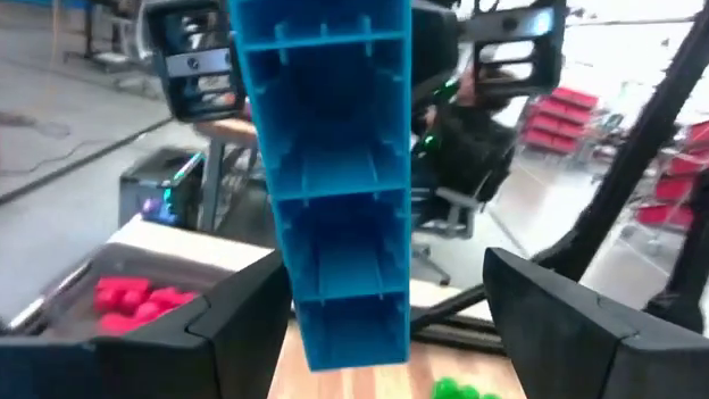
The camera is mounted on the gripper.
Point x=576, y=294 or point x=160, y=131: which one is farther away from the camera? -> point x=160, y=131
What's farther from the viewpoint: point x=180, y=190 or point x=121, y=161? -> point x=121, y=161
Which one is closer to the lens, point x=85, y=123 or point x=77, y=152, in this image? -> point x=77, y=152
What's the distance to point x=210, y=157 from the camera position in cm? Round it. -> 157 cm
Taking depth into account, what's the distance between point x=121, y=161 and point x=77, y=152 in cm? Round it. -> 29 cm
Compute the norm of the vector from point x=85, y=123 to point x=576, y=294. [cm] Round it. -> 405 cm
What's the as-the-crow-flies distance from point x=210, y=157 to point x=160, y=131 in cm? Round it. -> 239 cm
